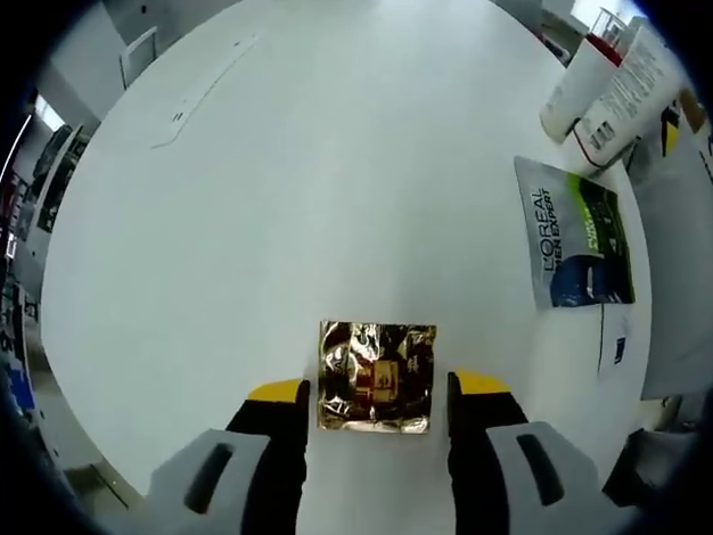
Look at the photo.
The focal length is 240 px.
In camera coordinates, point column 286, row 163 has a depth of 15.3 centimetres.
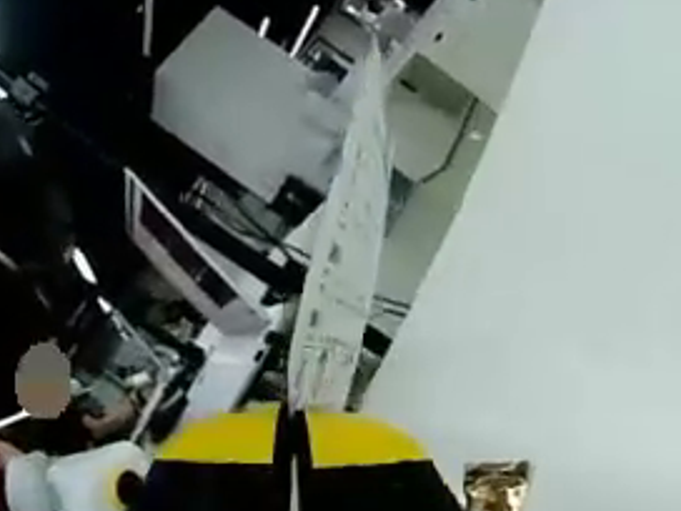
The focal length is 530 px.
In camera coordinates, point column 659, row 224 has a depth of 31.1 centimetres.
